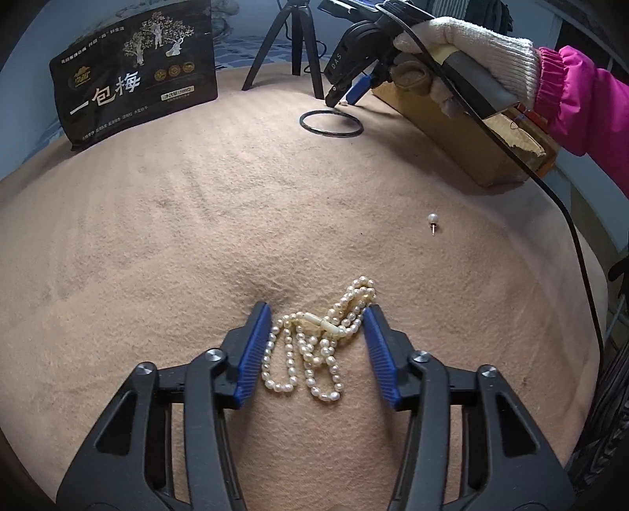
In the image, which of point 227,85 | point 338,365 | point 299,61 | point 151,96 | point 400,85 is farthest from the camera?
point 299,61

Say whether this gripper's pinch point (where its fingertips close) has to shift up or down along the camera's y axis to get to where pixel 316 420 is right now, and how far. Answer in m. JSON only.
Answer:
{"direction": "down", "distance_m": 0.043}

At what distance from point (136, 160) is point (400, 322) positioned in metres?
0.264

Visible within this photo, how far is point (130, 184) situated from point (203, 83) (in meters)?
0.192

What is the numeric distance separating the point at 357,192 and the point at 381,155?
0.229ft

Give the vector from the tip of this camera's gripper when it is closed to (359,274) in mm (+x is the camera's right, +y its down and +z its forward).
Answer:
(25, -19, 7)

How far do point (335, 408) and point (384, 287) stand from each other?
0.236ft

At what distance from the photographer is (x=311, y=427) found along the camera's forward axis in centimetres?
8.7

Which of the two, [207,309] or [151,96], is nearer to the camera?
[207,309]

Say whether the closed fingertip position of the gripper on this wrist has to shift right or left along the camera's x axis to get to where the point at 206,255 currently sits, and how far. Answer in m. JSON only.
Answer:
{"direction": "left", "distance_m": 0.064}

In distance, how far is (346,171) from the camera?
194 mm

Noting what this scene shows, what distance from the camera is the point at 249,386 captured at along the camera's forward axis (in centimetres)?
7.1

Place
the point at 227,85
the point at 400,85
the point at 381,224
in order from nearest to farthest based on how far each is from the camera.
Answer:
the point at 381,224 → the point at 400,85 → the point at 227,85

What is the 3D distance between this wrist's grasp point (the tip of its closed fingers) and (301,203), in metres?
0.075

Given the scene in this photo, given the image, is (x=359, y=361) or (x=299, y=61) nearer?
(x=359, y=361)

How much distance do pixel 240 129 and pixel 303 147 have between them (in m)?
0.074

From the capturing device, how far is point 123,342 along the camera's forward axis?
3.66 inches

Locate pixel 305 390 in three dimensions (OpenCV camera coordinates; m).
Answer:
(-0.004, 0.066, 0.098)

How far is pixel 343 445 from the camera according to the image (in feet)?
0.273

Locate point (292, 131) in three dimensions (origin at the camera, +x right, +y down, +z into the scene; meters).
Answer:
(-0.023, -0.117, 0.225)

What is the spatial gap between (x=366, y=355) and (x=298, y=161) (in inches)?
6.15

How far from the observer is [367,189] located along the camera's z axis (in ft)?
0.603

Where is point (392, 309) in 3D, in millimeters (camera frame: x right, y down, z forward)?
(43, 34, 127)

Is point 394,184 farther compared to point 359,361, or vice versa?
point 394,184

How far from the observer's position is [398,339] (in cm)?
8.6

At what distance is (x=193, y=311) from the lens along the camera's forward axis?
11.2 centimetres

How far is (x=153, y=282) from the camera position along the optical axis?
0.384 ft
